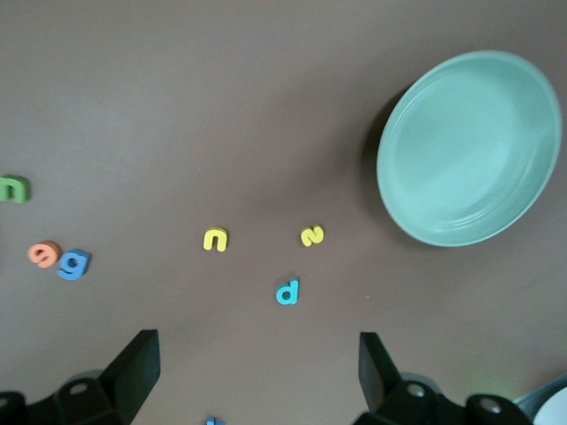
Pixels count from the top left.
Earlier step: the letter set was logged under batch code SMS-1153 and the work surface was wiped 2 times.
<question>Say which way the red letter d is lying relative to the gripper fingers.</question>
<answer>The letter d is light blue rather than red, and it lies above and between the gripper fingers.</answer>
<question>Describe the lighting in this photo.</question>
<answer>Dim and soft, with gentle shadows</answer>
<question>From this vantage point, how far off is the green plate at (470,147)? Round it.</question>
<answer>Approximately 37 centimeters.</answer>
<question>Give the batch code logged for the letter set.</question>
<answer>The letter set was logged under batch code SMS-1153.</answer>
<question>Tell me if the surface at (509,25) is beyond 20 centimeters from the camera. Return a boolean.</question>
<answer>True</answer>
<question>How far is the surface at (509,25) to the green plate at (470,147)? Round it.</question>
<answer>Looks like 12 centimeters.</answer>
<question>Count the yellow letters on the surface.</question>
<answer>There are two yellow letters.</answer>
